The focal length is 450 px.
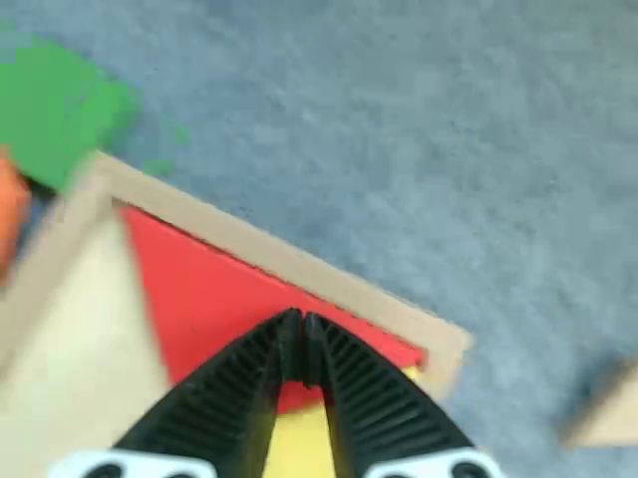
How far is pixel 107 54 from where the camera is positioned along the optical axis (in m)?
0.130

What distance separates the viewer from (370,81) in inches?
5.36

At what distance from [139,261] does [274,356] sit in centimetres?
4.7

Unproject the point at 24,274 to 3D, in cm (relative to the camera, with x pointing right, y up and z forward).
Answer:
(-7.9, -0.9, 11.5)

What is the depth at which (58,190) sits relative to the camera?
11.7cm

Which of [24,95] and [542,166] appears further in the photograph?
[542,166]

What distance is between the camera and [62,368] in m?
0.119

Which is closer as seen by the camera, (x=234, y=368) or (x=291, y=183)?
(x=234, y=368)

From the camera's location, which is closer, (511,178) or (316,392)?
(316,392)

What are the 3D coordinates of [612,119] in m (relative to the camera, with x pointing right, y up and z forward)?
(0.089, 0.038, 0.143)

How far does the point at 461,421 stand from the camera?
0.131m

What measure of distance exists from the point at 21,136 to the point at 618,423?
0.596 ft

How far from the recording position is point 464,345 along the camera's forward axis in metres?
0.125

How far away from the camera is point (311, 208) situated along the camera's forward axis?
13.2 cm

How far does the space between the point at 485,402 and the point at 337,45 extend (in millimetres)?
115

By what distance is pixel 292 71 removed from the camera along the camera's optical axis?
13.4 cm

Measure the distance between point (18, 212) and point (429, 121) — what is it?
0.381ft
